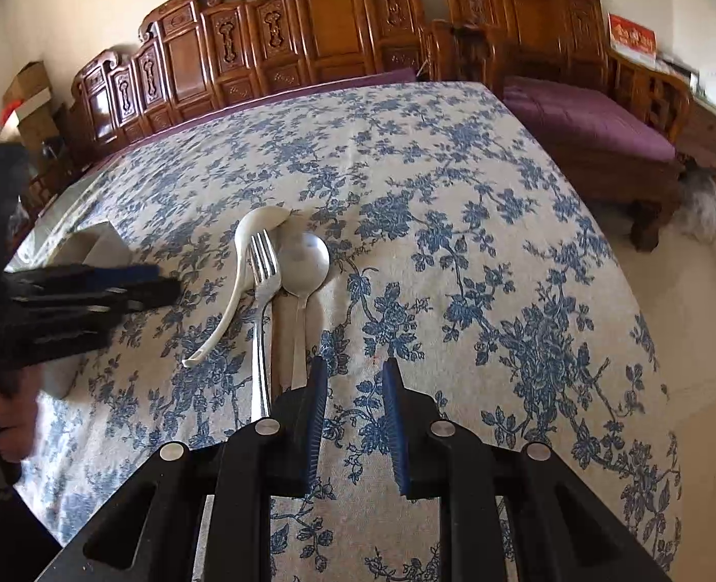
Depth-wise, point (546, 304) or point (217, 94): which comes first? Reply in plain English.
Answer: Of the two, point (546, 304) and point (217, 94), the one nearest the camera is point (546, 304).
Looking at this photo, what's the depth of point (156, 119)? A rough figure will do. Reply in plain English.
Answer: The camera is separated from point (156, 119) by 1.19 metres.
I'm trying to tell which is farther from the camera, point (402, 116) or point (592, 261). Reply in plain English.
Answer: Of the pair point (402, 116) and point (592, 261), the one farther out is point (402, 116).
